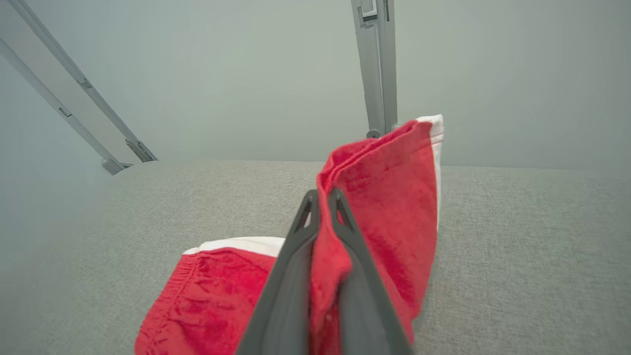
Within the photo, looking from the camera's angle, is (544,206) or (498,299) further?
(544,206)

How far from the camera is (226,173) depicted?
41.6 cm

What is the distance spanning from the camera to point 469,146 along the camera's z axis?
1.868ft

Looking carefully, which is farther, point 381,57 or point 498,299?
point 381,57

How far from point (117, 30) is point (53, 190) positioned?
23.02 inches

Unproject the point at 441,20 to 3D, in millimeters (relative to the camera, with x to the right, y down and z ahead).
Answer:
(226, -278, 425)

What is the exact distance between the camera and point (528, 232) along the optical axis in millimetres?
214

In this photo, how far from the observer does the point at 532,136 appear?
0.502 meters

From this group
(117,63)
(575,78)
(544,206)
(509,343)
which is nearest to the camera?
(509,343)

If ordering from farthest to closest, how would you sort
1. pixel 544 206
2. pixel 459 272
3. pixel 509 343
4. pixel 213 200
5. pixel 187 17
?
pixel 187 17
pixel 213 200
pixel 544 206
pixel 459 272
pixel 509 343

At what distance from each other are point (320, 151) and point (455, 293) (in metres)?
0.573

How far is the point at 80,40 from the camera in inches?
28.54

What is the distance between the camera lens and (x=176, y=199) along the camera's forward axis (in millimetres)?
382

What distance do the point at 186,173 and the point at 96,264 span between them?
18.9 centimetres

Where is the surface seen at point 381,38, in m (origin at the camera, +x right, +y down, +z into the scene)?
(0.132, -0.274, 0.476)

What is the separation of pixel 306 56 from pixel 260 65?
127 millimetres

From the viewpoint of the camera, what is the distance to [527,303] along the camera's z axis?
6.82 inches

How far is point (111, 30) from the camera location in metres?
0.662

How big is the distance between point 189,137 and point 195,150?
0.213 ft

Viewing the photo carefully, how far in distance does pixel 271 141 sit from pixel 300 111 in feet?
0.540

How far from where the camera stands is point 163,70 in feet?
2.317

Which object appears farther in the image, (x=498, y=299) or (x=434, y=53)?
(x=434, y=53)

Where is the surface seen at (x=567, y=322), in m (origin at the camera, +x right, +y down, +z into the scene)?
(0.176, 0.102, 0.159)
